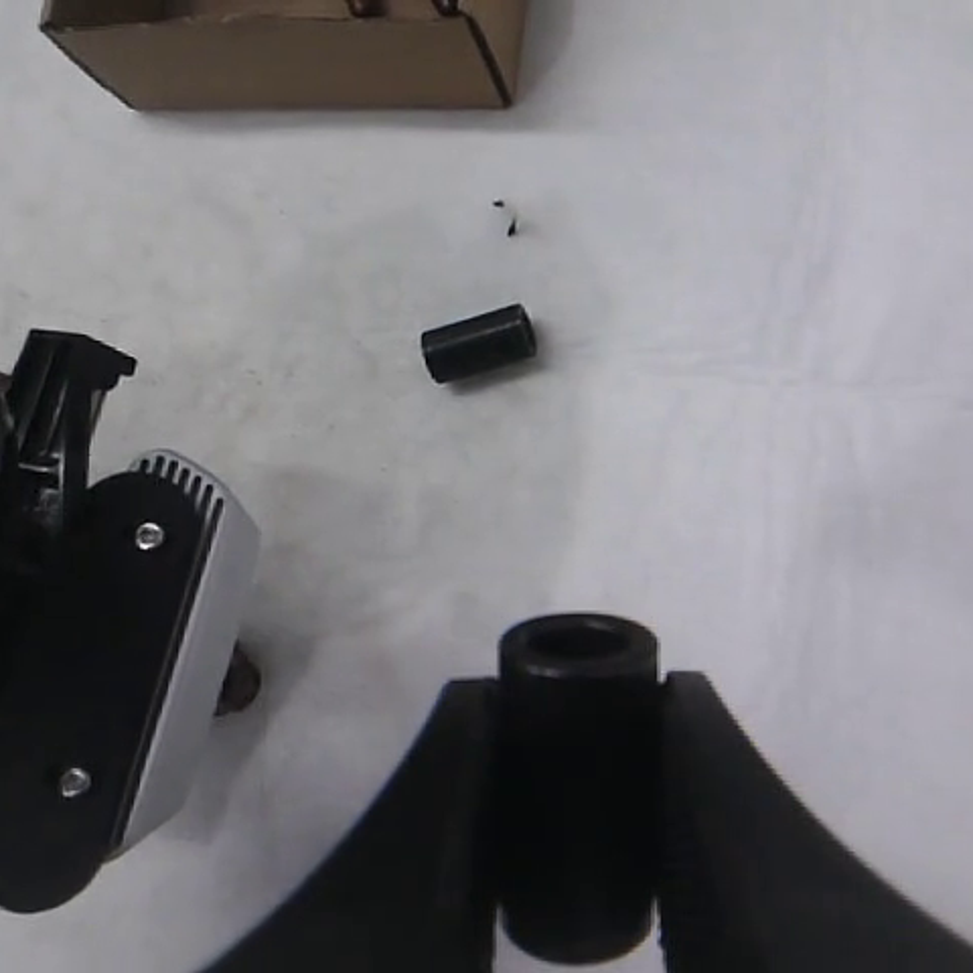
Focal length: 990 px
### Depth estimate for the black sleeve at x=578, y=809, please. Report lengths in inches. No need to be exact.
4 in

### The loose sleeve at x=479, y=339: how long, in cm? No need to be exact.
4 cm

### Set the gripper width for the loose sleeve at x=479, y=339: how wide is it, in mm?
19 mm

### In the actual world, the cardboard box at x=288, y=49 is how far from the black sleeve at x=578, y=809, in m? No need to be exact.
0.29 m

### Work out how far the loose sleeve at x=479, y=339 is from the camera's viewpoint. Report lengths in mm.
311 mm

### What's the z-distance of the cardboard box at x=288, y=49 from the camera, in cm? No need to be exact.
32 cm

